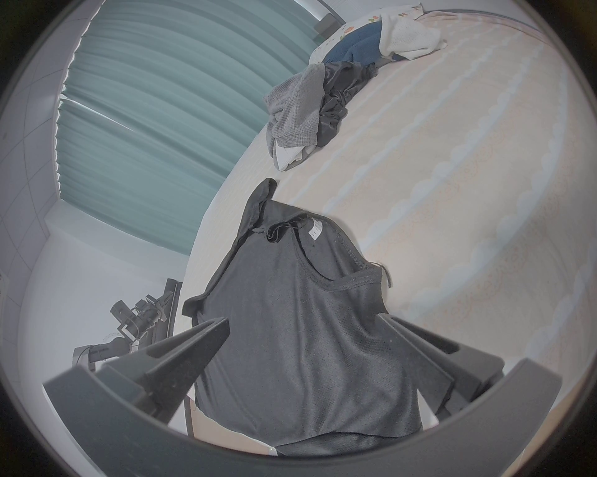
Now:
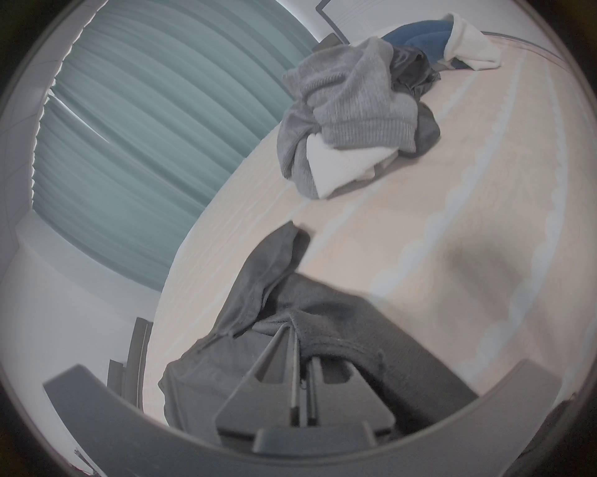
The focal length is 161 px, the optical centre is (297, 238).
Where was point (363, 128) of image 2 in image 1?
[287, 139]
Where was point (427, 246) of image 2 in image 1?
[306, 188]
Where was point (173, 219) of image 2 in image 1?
[196, 189]
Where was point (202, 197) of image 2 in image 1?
[220, 169]
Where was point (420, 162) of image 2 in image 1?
[324, 148]
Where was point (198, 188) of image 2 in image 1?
[217, 162]
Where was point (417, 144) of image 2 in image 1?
[319, 139]
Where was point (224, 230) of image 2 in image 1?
[238, 193]
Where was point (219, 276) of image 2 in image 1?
[234, 219]
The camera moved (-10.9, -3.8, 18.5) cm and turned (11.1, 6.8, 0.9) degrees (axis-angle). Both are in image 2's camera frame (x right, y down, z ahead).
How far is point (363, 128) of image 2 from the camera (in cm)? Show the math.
Same point in image 1: (287, 139)
Lens distortion: too large to triangulate
Estimated depth ≈ 11.1 cm
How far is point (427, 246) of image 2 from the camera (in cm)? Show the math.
Same point in image 1: (306, 188)
Lens distortion: too large to triangulate
Estimated depth ≈ 9.3 cm
